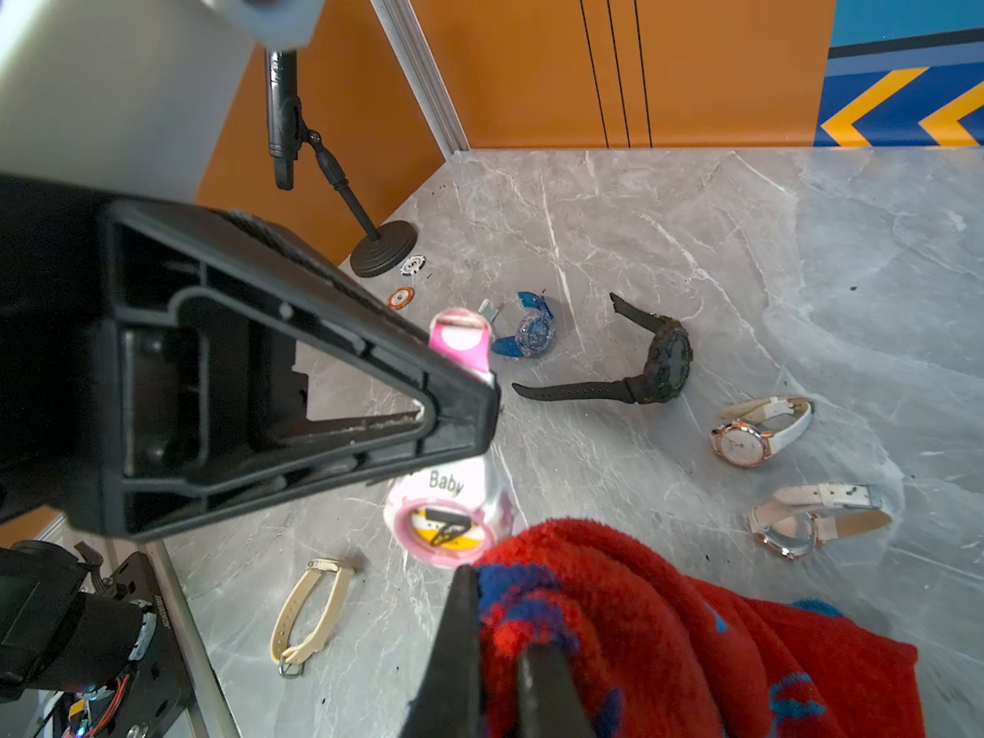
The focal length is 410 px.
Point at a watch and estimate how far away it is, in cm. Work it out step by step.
Pixel: (747, 444)
Edge pixels: (717, 452), (804, 398)
Apparent size = √((804 − 717)² + (452 − 398)²) = 102 px
True size ≈ 7.1 cm
Depth = focal length × true size / apparent size = 410 × 7.1 / 102 = 28.5 cm
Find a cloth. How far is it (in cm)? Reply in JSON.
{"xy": [603, 588], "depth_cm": 8.6}
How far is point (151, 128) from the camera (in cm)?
8.9
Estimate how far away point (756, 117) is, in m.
0.500
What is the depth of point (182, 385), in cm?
8.8
